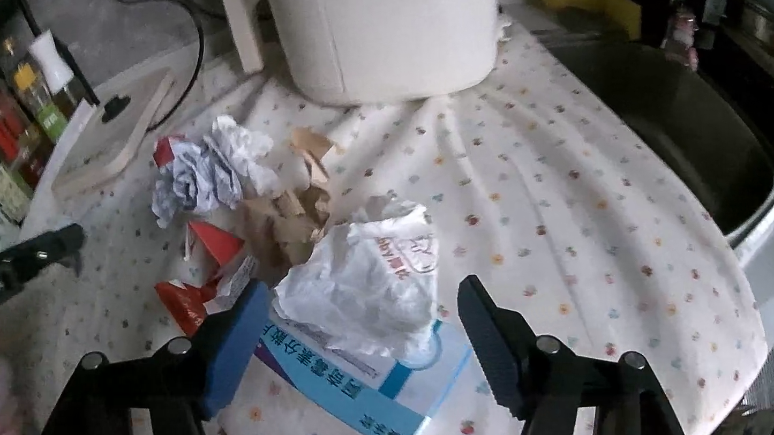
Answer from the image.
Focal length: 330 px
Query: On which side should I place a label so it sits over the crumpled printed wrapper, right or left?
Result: left
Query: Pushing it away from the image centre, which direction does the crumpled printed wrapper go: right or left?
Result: left
